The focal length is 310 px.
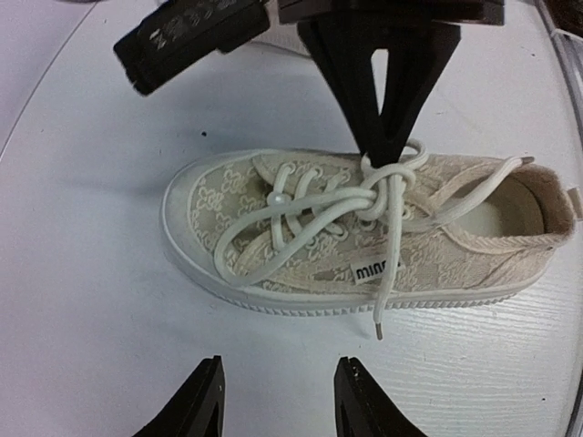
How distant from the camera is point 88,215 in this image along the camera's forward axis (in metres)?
0.251

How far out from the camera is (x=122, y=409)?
0.618 feet

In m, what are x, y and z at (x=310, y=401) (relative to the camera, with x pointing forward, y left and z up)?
(0.171, -0.017, -0.120)

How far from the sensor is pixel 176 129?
25.9 cm

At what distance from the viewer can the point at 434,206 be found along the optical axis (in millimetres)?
123

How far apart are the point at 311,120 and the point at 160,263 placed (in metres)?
0.160

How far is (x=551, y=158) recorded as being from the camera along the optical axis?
0.186m

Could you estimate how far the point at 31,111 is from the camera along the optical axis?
342mm

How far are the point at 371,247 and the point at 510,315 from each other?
0.128 meters

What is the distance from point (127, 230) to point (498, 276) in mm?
259

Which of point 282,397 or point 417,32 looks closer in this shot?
point 417,32

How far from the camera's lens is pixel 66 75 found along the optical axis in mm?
347

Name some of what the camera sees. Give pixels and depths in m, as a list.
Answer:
- loose knot [393, 174]: 0.125 m

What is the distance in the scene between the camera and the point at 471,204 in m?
0.117

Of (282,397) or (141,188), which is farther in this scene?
(141,188)

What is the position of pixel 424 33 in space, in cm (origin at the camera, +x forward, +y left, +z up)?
(10.4, -5.8, 7.4)

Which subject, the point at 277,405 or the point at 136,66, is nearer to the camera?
the point at 136,66

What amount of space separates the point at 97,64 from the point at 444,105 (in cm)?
41.1
